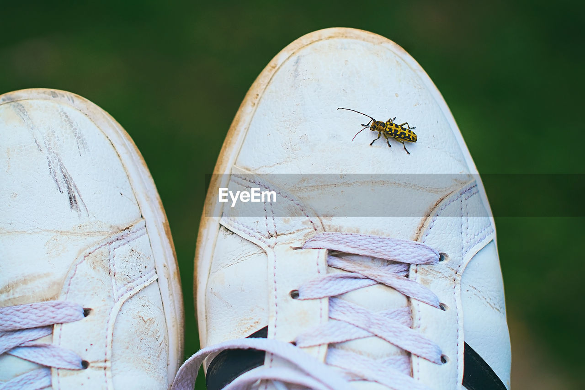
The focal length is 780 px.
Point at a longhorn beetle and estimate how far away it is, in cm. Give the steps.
Location: (388, 130)
Opposite edges: (337, 109), (416, 139)
Span in pixels = √((416 − 337)² + (139 − 109)²) = 85 px
True span ≈ 2.7 cm
Distance = focal length × true span / span in pixels = 780 × 2.7 / 85 = 24.8 cm
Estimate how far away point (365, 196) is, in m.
0.25
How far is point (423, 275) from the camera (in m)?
0.25
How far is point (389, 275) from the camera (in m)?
0.24
